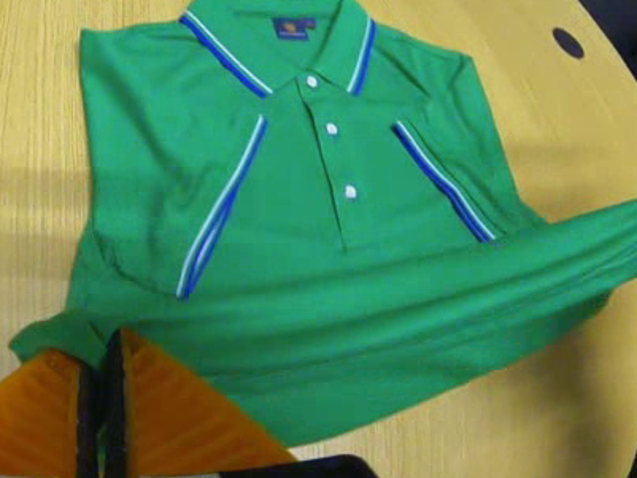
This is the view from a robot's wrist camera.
* **sensor-to-point (289, 354) distance:** 263 millimeters
* **the shirt at (321, 192) depth (from camera):** 334 millimeters
* **point (159, 361) or point (420, 339) nearer camera:** point (159, 361)
